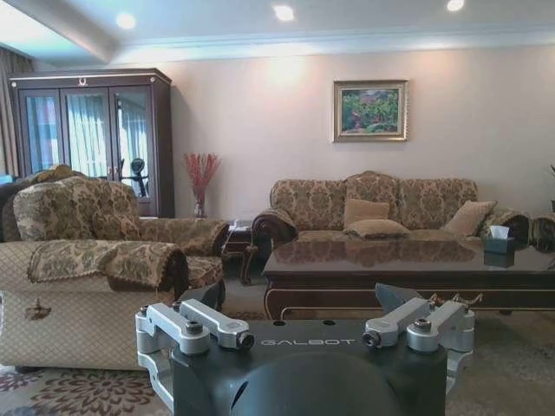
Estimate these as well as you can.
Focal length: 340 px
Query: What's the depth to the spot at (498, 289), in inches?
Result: Approx. 65.1 in.
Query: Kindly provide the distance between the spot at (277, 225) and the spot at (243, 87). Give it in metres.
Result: Approx. 1.771 m.
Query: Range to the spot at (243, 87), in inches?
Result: Approx. 149.3 in.
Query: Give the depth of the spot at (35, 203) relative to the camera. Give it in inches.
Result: Approx. 63.5 in.
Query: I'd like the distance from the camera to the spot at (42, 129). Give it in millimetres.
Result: Approx. 3626 mm.
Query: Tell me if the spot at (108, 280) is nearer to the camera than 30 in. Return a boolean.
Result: False
